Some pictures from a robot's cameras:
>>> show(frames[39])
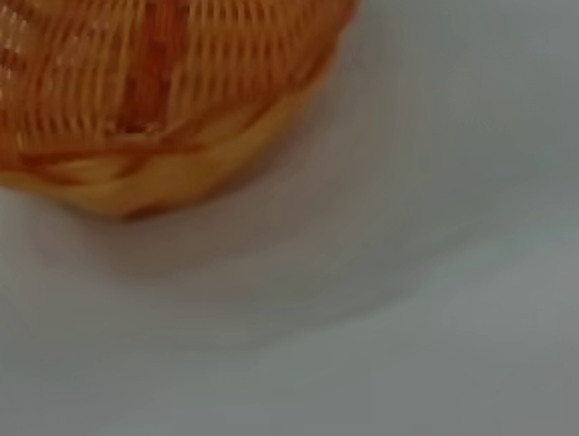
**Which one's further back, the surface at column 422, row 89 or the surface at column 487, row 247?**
surface at column 422, row 89

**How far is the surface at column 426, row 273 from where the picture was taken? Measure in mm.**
327

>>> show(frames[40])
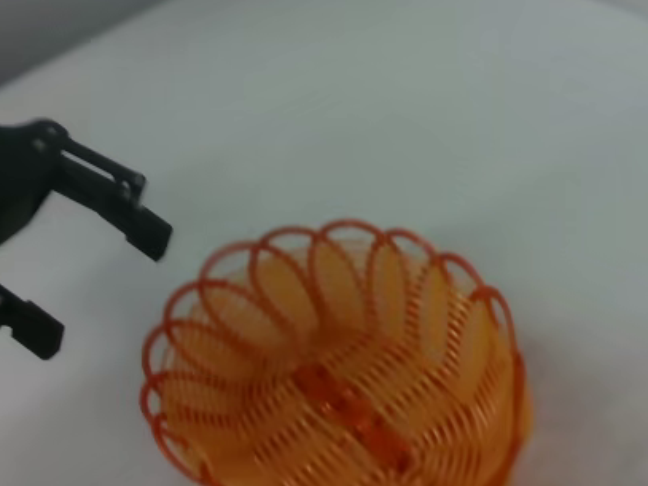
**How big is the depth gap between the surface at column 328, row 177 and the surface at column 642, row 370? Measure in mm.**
163

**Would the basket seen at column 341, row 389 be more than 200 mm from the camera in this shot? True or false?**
True.

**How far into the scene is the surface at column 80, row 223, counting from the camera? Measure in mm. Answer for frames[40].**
590

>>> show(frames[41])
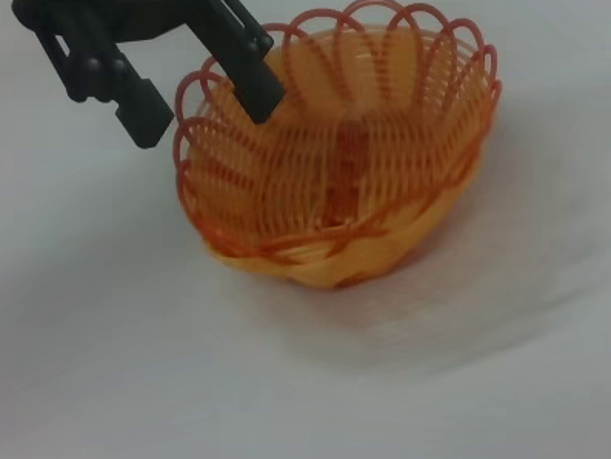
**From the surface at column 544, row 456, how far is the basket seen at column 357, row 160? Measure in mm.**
164

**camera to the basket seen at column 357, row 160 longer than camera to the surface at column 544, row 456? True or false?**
True.

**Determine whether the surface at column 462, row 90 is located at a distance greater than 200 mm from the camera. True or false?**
True.

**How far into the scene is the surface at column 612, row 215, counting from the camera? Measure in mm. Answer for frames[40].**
449

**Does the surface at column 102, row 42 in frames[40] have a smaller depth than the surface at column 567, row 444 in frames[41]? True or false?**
False.

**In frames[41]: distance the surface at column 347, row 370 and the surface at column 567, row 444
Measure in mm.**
80

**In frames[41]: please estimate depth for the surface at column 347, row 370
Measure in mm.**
330

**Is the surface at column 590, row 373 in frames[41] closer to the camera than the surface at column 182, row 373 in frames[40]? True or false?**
True.

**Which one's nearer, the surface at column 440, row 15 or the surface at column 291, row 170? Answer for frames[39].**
surface at column 291, row 170

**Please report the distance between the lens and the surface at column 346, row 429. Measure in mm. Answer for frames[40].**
398

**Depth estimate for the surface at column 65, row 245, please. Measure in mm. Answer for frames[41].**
424

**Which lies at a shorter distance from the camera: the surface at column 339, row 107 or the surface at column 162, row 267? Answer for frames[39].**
surface at column 162, row 267

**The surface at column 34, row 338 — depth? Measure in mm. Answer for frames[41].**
375

